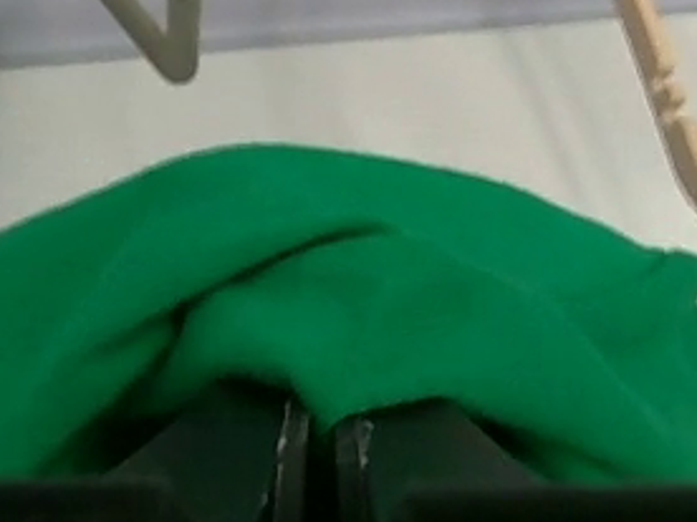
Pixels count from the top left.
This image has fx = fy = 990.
Estimate how far point x=228, y=243 lies from point x=220, y=424 in the physical scene.
Options: 12 mm | 23 mm | 6 mm | 45 mm
Answer: 23 mm
Distance of point x=496, y=344 from the lens?
Options: 106 mm | 165 mm
Answer: 106 mm
I'm trying to figure out if point x=228, y=243 or point x=289, y=129 is closer to the camera. Which?
Options: point x=228, y=243 | point x=289, y=129
Answer: point x=228, y=243
